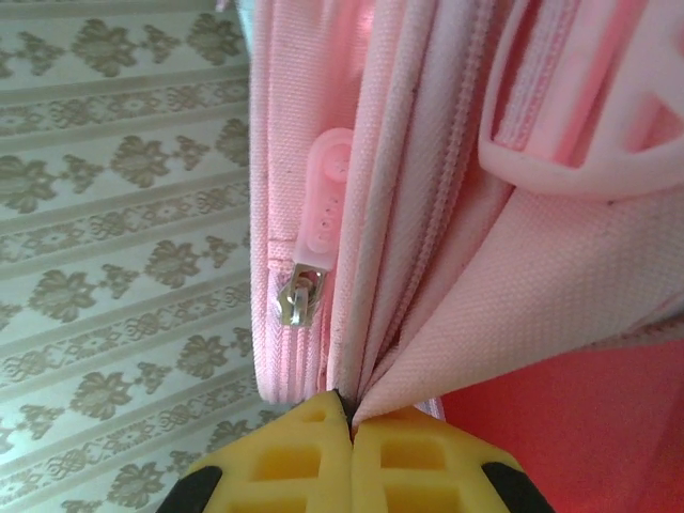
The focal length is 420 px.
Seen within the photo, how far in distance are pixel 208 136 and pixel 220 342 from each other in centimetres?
29.4

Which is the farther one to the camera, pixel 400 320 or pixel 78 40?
pixel 78 40

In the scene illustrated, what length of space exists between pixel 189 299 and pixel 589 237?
22.98 inches

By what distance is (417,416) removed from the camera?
7.8 centimetres

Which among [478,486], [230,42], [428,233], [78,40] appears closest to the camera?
[478,486]

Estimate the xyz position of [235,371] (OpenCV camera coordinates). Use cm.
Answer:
(-16.3, 17.2, 62.1)

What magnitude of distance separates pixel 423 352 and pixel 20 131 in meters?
0.589

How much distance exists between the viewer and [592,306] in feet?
0.211

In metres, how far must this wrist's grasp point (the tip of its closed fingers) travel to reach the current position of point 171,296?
0.537

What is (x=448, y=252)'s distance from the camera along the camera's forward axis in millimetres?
81

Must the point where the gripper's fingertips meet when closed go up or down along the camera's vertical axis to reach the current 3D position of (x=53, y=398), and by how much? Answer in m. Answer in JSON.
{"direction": "down", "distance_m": 0.142}

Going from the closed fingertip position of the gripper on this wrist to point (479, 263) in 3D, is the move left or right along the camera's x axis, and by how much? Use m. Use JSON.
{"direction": "right", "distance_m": 0.022}

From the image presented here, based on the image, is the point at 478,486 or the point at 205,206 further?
the point at 205,206

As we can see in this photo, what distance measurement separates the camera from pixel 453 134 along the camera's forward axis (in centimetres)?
7.4

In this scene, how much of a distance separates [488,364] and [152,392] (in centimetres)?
60.3

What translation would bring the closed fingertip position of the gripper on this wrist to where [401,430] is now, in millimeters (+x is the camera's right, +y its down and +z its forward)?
(9, -5, -20)

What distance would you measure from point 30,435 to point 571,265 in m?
0.652

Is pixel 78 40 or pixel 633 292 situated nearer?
pixel 633 292

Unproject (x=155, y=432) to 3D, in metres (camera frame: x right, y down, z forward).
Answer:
(-0.264, 0.245, 0.576)

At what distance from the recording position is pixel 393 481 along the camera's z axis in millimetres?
59

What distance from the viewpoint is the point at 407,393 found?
74mm

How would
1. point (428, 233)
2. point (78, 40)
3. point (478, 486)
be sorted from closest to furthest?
1. point (478, 486)
2. point (428, 233)
3. point (78, 40)

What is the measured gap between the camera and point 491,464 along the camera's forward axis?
6.2cm

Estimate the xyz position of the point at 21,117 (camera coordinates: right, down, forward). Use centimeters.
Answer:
(-37.7, -16.2, 48.1)

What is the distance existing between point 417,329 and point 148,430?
0.610 m

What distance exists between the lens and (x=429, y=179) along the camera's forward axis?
0.077 metres

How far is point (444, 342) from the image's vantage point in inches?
2.84
